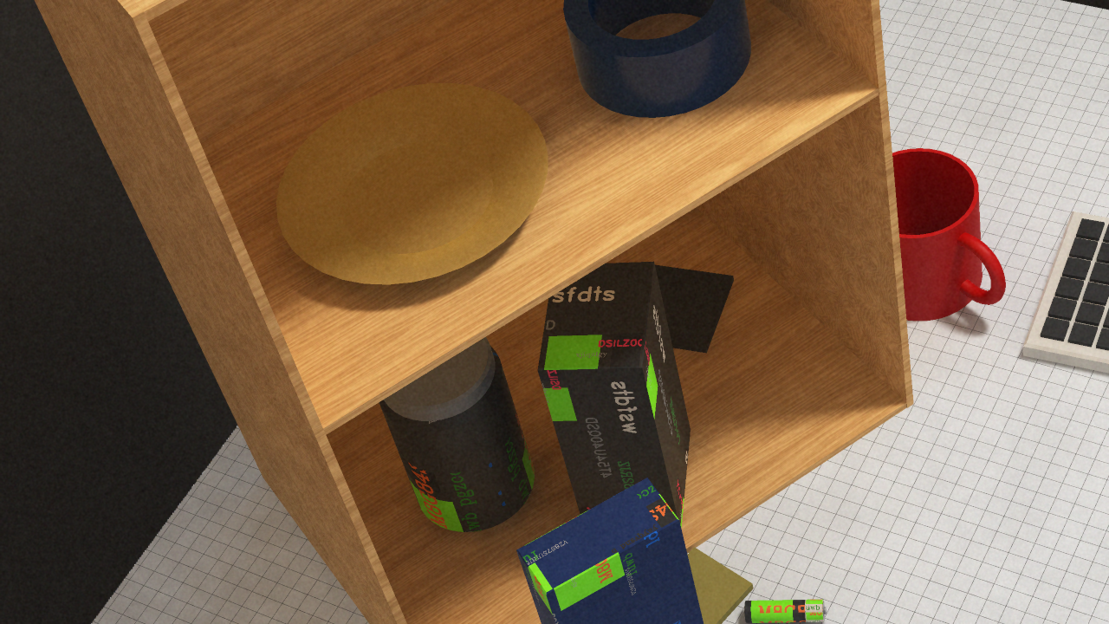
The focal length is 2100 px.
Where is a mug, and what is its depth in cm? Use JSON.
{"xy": [948, 251], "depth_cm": 143.3}
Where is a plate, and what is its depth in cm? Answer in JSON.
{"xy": [411, 184], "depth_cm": 122.5}
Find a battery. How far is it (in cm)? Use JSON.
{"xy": [785, 611], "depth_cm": 133.2}
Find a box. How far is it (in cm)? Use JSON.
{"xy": [615, 386], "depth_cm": 128.2}
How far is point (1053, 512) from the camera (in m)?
1.359
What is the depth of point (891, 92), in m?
1.636
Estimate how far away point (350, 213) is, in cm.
121.8
